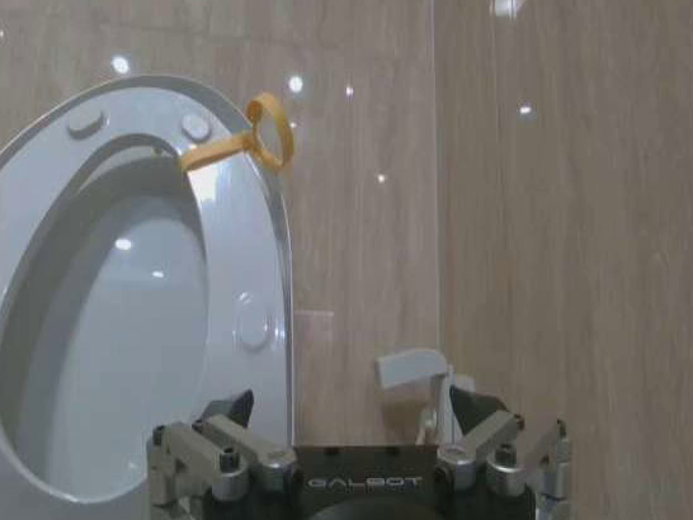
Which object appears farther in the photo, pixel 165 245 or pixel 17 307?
pixel 165 245

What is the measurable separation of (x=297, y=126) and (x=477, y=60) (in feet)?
1.153

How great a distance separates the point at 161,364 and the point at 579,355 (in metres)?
0.453

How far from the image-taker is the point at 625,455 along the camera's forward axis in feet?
1.159

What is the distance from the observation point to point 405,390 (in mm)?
774

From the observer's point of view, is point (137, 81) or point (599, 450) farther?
point (137, 81)

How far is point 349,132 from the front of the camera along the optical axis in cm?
85.2

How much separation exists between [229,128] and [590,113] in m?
0.415

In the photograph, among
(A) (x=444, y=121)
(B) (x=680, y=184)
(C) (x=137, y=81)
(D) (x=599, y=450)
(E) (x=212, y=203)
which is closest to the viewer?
(B) (x=680, y=184)

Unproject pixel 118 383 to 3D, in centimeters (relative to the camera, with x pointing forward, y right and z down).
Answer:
(45.7, -25.9, 10.6)

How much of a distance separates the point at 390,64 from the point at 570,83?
48.9 cm

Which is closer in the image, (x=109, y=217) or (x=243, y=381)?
(x=243, y=381)

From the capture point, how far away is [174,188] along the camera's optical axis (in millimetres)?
516

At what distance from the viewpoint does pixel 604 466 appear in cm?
37.5

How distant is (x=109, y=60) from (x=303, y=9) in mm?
400

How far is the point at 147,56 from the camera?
82.0cm

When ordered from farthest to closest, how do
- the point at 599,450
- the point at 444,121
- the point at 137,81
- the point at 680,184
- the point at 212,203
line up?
the point at 444,121
the point at 137,81
the point at 212,203
the point at 599,450
the point at 680,184

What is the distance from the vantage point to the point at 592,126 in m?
0.422

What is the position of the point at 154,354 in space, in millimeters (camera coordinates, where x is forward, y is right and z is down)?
(470, -224, 83)

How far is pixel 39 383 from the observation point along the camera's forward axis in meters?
0.428

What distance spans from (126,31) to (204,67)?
0.164 meters

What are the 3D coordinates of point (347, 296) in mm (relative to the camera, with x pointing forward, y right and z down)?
(786, 1, 52)

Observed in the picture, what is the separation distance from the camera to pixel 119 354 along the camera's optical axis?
46.7cm
